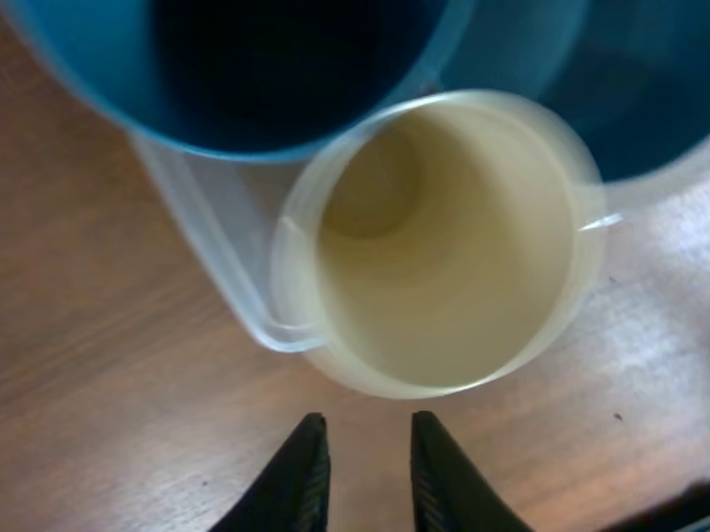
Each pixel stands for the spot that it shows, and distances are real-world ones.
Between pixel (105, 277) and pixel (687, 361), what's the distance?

0.418 meters

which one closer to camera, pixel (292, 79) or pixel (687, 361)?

pixel (292, 79)

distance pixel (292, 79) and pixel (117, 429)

0.266 meters

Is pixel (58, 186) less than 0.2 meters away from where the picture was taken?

no

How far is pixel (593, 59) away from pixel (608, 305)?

0.169 meters

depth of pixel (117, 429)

0.342 meters

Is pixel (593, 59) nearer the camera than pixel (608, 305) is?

yes

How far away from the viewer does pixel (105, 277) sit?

0.312 meters

